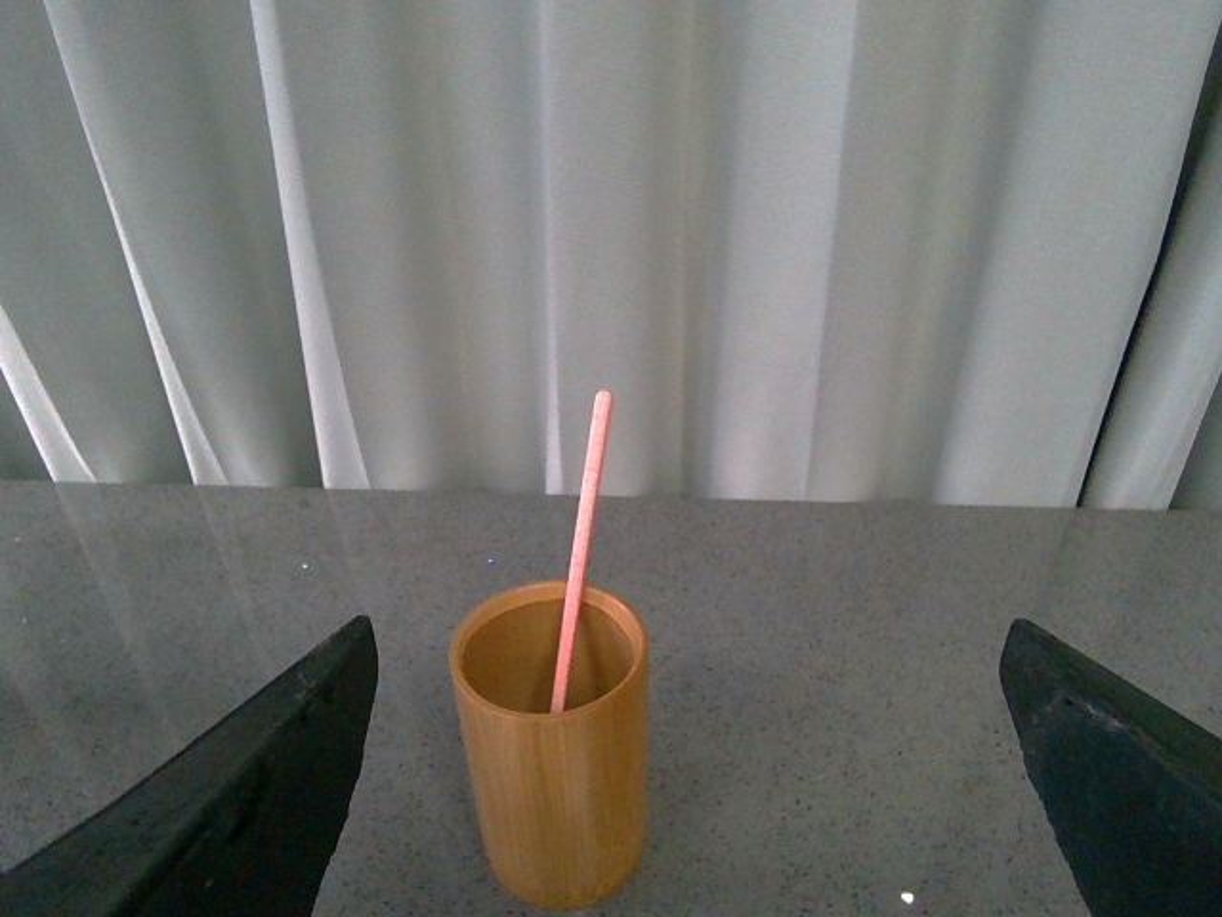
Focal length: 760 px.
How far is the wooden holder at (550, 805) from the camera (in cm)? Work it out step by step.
Real span ≈ 7.6 cm
Edges: (464, 744), (646, 744)
Span in pixels = 646 − 464 = 182 px
Distance = focal length × real span / span in pixels = 760 × 7.6 / 182 = 31.7 cm
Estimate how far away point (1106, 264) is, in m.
0.529
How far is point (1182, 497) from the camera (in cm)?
63.9
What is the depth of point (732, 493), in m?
0.668
